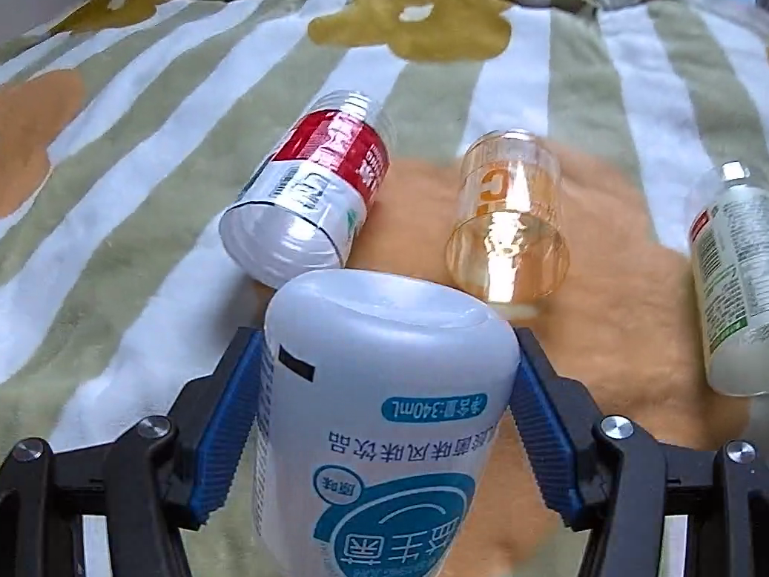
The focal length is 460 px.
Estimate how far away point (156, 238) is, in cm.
27.4
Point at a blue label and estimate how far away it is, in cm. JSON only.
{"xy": [464, 406], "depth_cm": 8.3}
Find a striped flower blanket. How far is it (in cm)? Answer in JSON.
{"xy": [15, 262], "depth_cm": 26.1}
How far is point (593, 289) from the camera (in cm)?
21.6
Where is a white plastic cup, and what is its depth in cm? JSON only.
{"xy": [386, 379], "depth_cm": 8.0}
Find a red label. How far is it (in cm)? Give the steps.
Location: (337, 141)
Opposite edges: (293, 128), (385, 172)
Span in the image = sqrt((385 - 293)^2 + (172 - 128)^2) = 102 px
Real span: about 5.8 cm
Depth = focal length * real span / span in the image = 460 * 5.8 / 102 = 26.2 cm
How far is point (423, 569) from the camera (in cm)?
9.3
